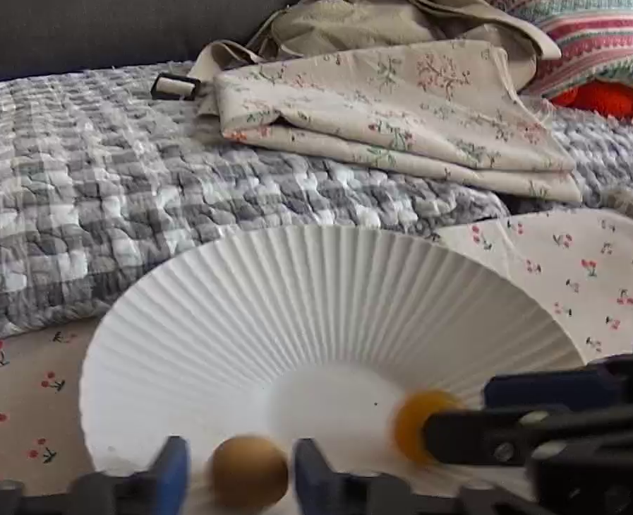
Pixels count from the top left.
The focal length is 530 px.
How far off is the point at (518,75) from whoever took this picture?
Answer:
542 mm
Distance of the point at (321,230) from the lens?
Answer:
294 mm
How much distance lies between the point at (518,75) and the point at (94,92), point to point?
Answer:
482 mm
How far does the point at (169,153) lie from the point of view of this shot?
Answer:
344 mm
How far does the point at (442,304) lie from the point of view of this shot?
Answer:
268 mm
